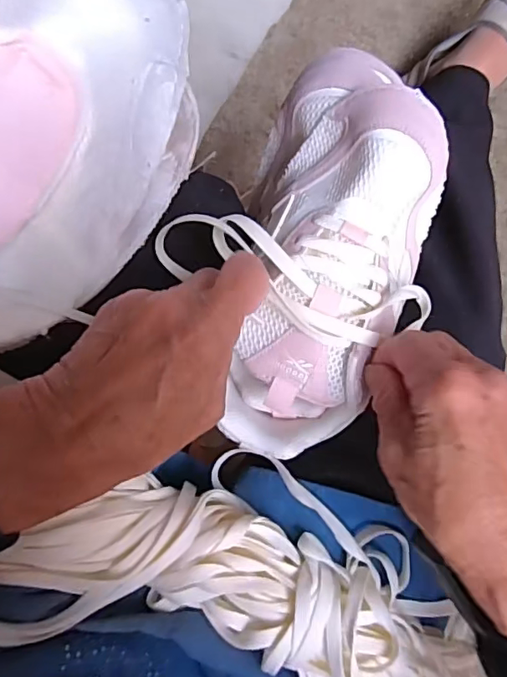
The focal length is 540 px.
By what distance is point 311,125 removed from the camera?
0.317 meters

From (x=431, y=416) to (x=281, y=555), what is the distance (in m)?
0.141

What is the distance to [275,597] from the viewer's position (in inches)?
12.41

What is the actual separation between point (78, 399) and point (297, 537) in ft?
0.556

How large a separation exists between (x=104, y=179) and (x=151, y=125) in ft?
0.136

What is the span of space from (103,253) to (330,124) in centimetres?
15.1

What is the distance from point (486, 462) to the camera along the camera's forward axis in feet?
0.721

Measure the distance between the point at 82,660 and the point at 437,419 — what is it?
22.8 cm

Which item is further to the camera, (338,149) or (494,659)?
(338,149)

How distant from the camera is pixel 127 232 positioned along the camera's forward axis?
305 millimetres

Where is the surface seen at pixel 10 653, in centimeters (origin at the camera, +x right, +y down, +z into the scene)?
(-12.1, 15.8, 30.4)

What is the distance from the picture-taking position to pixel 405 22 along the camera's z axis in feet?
2.049

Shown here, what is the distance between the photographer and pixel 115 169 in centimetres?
29.6

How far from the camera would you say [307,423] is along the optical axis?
34.2cm

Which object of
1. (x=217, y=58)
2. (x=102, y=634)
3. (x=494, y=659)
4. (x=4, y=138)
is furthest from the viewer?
(x=217, y=58)

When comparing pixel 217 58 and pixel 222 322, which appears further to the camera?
pixel 217 58

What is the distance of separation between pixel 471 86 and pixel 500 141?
170 mm

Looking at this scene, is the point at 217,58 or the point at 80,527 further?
the point at 217,58

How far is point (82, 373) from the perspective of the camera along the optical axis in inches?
9.41

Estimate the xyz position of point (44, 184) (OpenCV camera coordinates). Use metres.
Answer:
(-0.112, -0.086, 0.300)

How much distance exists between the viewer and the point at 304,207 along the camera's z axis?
0.999ft

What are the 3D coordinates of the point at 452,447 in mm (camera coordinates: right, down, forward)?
(86, 46, 225)

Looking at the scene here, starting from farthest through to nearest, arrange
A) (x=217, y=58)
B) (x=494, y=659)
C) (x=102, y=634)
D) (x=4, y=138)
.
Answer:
(x=217, y=58) → (x=102, y=634) → (x=4, y=138) → (x=494, y=659)
